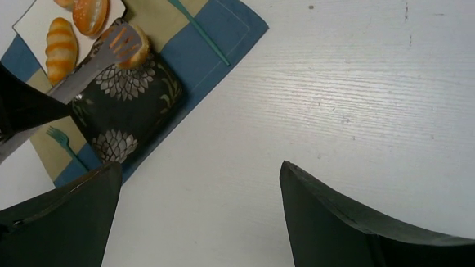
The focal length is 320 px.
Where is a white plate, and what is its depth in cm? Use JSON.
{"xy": [32, 26], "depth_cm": 63.5}
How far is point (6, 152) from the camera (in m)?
0.368
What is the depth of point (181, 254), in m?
0.484
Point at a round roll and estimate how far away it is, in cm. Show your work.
Pixel: (91, 6)
Endpoints: (74, 6), (106, 14)
Span in the image = √((106 − 74)² + (14 − 6)²) = 33 px
Actual span ≈ 5.3 cm
Depth = focal length × actual span ÷ span in the image = 320 × 5.3 ÷ 33 = 51.4 cm
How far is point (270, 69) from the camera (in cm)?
43.8
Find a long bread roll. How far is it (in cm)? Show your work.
Pixel: (61, 42)
Endpoints: (45, 51), (77, 51)
Span in the image = 77 − 45 = 32 px
Actual span ≈ 5.5 cm
Depth = focal length × actual span ÷ span in the image = 320 × 5.5 ÷ 32 = 55.0 cm
